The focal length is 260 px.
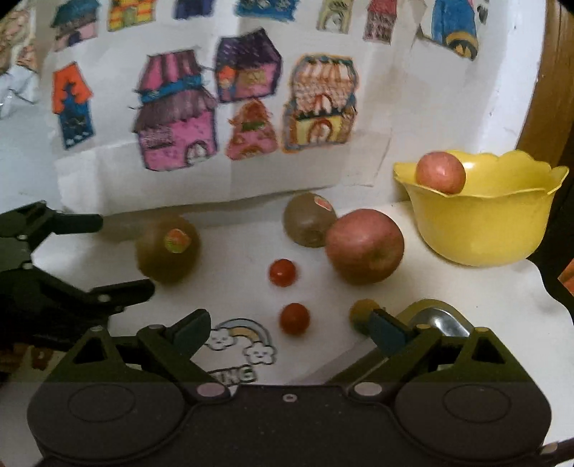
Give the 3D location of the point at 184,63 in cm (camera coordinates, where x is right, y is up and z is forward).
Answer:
(-8.6, 15.2, 17.1)

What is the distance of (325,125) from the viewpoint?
25.4 centimetres

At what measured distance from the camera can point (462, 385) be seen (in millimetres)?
49

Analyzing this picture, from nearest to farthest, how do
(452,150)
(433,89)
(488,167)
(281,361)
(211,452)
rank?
(211,452) < (281,361) < (433,89) < (488,167) < (452,150)

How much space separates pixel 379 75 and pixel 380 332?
25.8 centimetres

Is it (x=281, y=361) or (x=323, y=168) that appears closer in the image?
(x=281, y=361)

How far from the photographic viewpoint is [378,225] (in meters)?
0.21

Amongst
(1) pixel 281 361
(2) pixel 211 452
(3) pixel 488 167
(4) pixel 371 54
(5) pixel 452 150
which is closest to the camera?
(2) pixel 211 452

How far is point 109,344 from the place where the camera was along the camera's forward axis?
67 mm

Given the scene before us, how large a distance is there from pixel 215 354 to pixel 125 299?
0.08m

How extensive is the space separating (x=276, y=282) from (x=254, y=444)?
196 millimetres

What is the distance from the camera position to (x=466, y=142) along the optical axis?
0.34 meters

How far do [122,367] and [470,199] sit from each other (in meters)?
0.24

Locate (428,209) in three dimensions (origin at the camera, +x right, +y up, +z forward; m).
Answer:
(0.138, 0.038, 0.241)

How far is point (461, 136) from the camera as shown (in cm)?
33.1

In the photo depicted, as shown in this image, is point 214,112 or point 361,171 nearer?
point 214,112

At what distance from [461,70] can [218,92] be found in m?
0.32

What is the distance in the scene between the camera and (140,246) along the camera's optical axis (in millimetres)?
209

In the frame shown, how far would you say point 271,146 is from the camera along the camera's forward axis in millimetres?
248

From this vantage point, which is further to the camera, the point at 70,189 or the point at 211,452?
the point at 70,189

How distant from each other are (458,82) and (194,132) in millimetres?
343

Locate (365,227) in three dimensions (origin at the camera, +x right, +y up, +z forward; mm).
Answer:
(63, 17, 217)

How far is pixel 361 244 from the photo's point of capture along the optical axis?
21.5 centimetres
